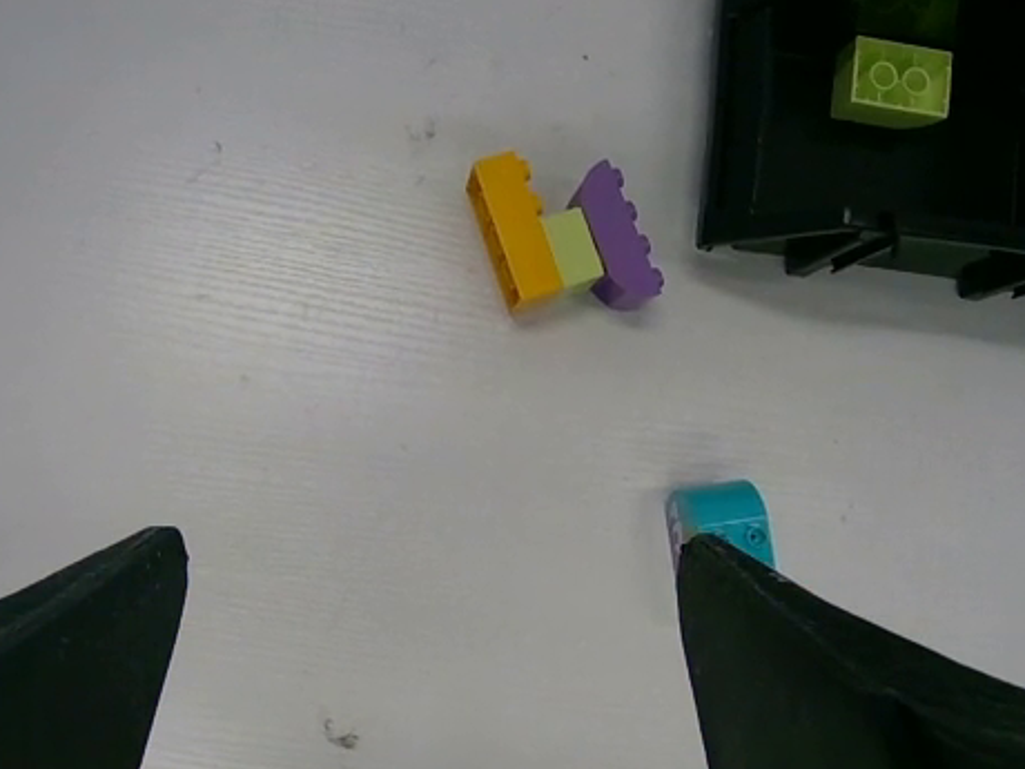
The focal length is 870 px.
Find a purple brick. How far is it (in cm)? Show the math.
Location: (631, 281)
Edges: (587, 174), (636, 306)
Span in the image = √((636 − 587)² + (306 − 174)²) = 141 px
Physical span ≈ 6.0 cm
Depth = focal length × physical span / span in the image = 870 × 6.0 / 141 = 37.0 cm
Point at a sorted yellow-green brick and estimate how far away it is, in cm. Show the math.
Location: (894, 85)
Edges: (835, 75), (950, 95)
Span in the image = √((950 − 835)² + (95 − 75)²) = 117 px
Physical span ≈ 5.3 cm
Depth = focal length × physical span / span in the image = 870 × 5.3 / 117 = 39.4 cm
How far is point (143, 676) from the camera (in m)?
0.132
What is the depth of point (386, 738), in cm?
38.1
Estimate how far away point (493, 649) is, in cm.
38.8
